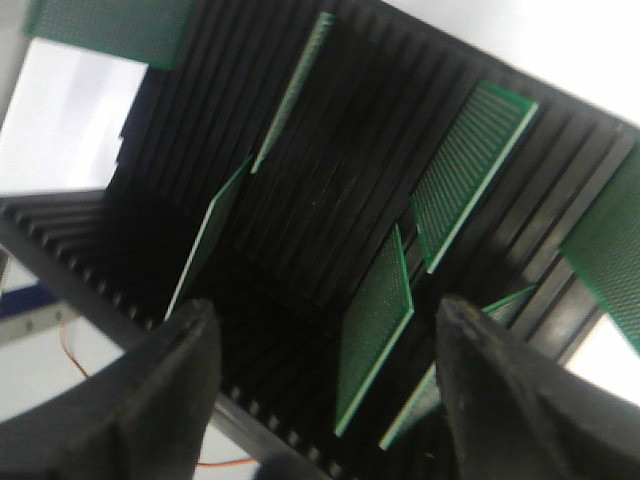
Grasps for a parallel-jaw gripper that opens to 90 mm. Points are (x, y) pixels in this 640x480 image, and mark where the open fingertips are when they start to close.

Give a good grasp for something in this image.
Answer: [[431, 154], [515, 201]]

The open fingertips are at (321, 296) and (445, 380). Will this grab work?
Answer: Yes

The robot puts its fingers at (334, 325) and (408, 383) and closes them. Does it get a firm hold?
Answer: Yes

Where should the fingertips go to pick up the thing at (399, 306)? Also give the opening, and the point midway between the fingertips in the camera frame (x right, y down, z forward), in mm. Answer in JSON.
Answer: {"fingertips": [[321, 305], [437, 380]], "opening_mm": 54, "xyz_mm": [23, 50, 200]}

